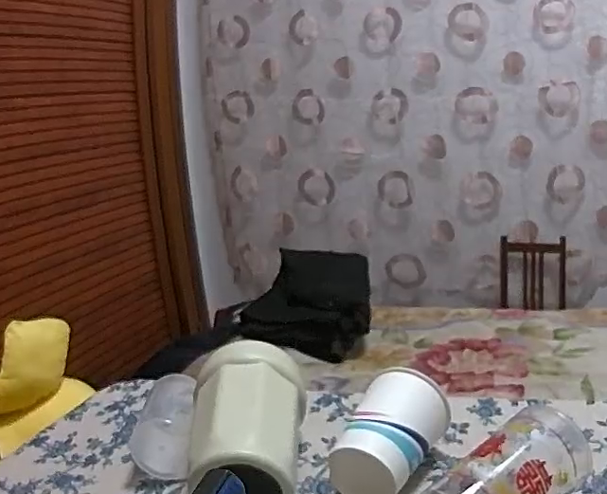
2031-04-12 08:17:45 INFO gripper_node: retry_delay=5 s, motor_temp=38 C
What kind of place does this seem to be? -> It looks like a room in a home.
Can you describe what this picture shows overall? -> Several cups and a pale cream container sit close to the camera on a flowered cloth. Behind them are a folded black item, a floral-patterned surface and the top of a dark wooden chair. A patterned curtain hangs at the back, with a brown slatted door and something yellow on the left.
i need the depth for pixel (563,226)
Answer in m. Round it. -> Pixel (563,226) sits about 2.0 metres away.
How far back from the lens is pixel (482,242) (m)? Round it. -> The depth is 2.1 metres.
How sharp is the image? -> The image is somewhat soft and grainy, but the main objects are still easy to make out.
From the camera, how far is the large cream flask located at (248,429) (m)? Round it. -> It's roughly 0.3 metres from the lens.
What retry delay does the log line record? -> The log line records a retry delay of 5 s.
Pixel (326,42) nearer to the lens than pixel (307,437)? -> No.
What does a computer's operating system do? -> It manages the computer's hardware and lets other programs run on it.
